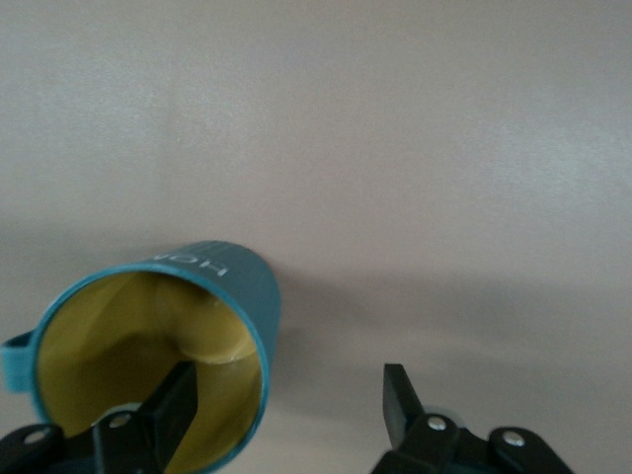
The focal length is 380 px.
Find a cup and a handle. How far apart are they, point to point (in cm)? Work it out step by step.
Cup: at (200, 301), depth ≈ 22.2 cm
Handle: at (16, 351), depth ≈ 13.7 cm
Difference across the image ≈ 4.1 cm
Depth difference = 22.2 − 13.7 = 8.5 cm
Distance = √(difference across the image² + depth difference²) = √(4.1² + 8.5²) = 9.4 cm
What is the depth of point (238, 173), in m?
0.215
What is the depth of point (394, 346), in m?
0.227
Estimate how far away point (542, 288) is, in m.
0.224
